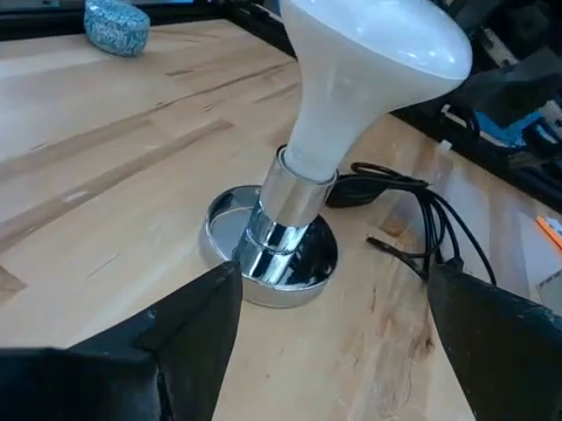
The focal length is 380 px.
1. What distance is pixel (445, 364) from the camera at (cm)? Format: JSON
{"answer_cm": 25.8}
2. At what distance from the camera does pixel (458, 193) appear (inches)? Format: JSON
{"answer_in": 18.6}
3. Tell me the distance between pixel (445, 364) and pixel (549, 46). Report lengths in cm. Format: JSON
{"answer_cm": 24.5}
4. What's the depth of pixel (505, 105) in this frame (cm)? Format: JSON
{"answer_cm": 27.4}
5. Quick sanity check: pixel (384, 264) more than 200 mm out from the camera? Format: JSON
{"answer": true}
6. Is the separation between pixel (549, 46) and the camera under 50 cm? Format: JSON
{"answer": true}
